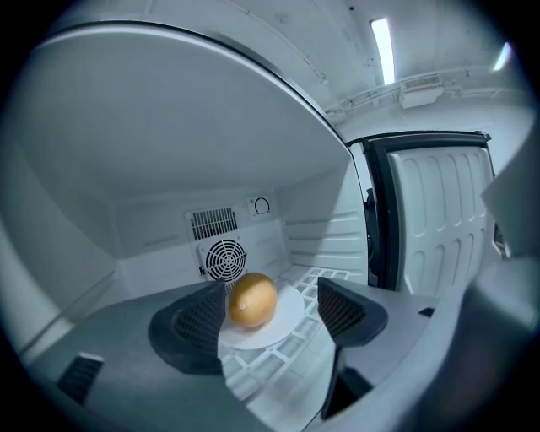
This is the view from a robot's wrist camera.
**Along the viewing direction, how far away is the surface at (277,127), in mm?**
98 mm, roughly.

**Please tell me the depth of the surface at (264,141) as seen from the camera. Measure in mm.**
Roughly 115 mm from the viewpoint.

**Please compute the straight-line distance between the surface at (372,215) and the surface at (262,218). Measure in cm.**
They're about 24.1 cm apart.

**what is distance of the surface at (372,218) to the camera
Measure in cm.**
Somewhere near 20.9 cm.

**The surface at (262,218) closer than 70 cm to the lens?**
Yep

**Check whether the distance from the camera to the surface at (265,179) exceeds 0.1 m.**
Yep

